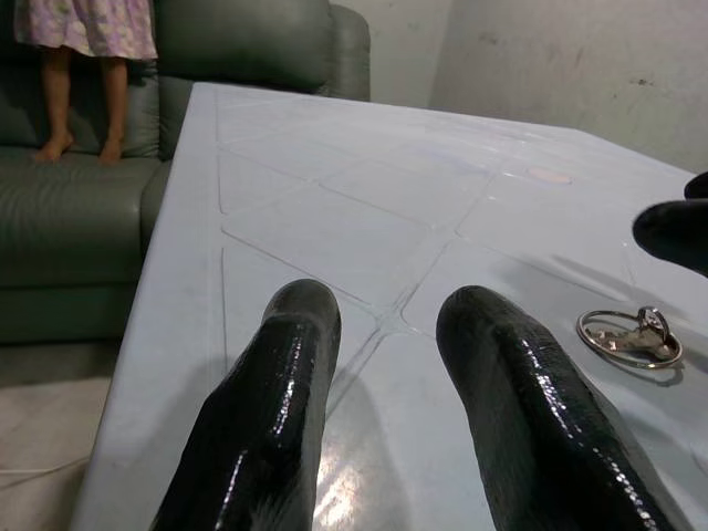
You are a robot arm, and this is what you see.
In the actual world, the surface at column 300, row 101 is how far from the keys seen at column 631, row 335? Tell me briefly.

Around 23.6 inches, point to point.

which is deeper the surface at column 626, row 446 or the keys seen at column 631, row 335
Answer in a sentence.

The keys seen at column 631, row 335 are the more distant one.

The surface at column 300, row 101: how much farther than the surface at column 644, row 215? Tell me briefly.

About 20.2 inches.

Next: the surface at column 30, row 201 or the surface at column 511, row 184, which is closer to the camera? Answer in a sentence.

That would be the surface at column 511, row 184.

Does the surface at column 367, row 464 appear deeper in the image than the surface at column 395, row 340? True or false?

False.

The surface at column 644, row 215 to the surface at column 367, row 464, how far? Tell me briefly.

Around 5.7 inches, point to point.

